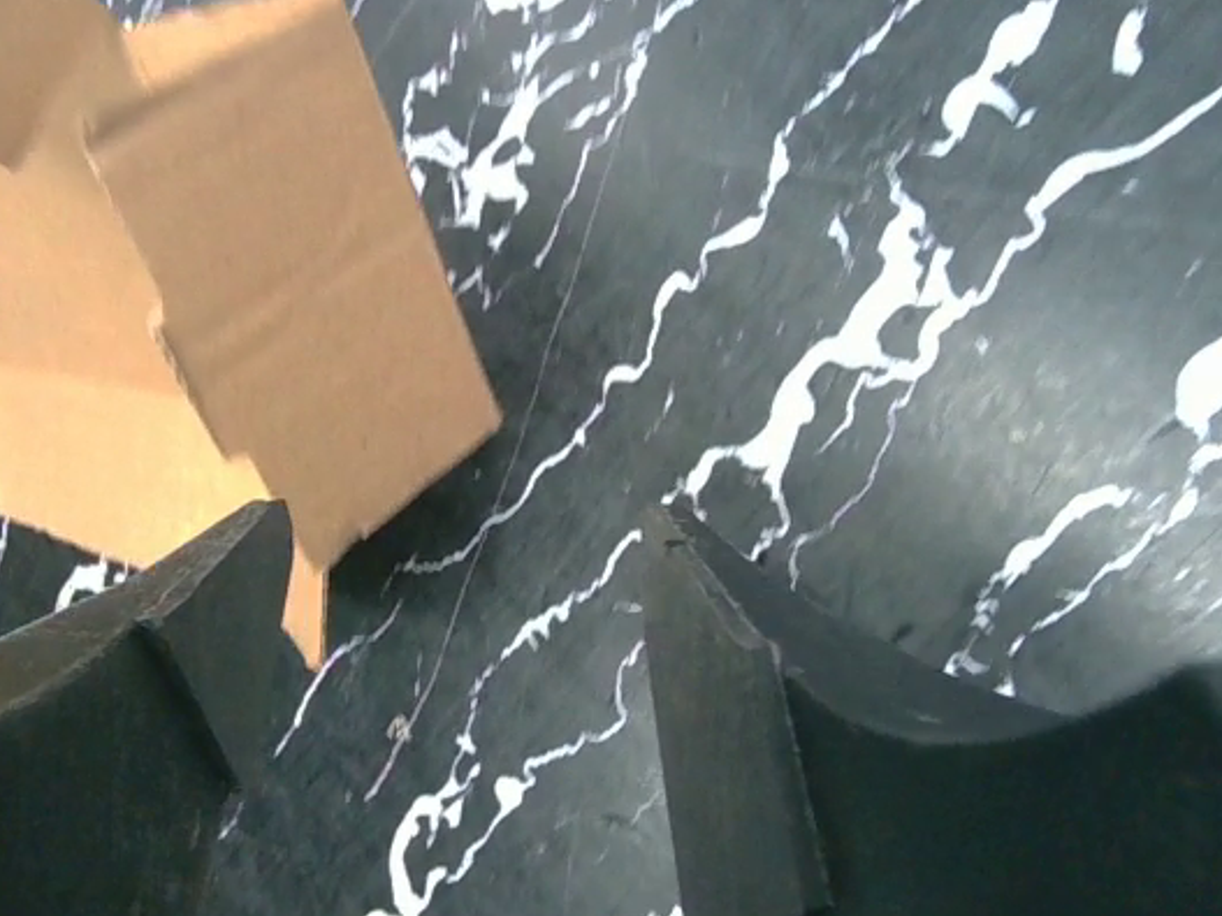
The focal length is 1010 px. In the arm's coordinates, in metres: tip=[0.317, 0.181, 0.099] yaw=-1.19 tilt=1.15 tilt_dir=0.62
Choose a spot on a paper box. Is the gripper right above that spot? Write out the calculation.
Paper box: at (26, 284)
Where the gripper would land: (645, 555)
Offset right in the image ~ -0.160 m
Offset up in the image ~ 0.077 m
Image right, in the arm's axes = (cos(yaw), sin(yaw)) = (cos(-1.19), sin(-1.19)) = (0.372, -0.928)
Image up, in the arm's axes = (-sin(yaw), cos(yaw)) = (0.928, 0.372)
Move = offset right * image right + offset up * image up = -0.160 * (0.372, -0.928) + 0.077 * (0.928, 0.372) = (0.012, 0.177) m
Target = tip + move = (0.317, 0.181) + (0.012, 0.177) = (0.329, 0.358) m
Distance to move = sqrt(0.012**2 + 0.177**2) = 0.177 m
Lined up (within 0.02 m)? 0.177 >= 0.02, so no
